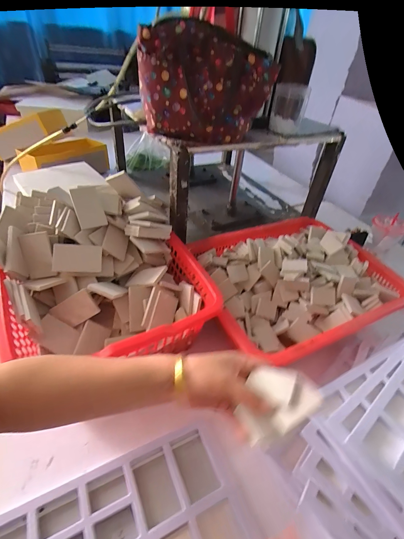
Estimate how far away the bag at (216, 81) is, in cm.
55.9
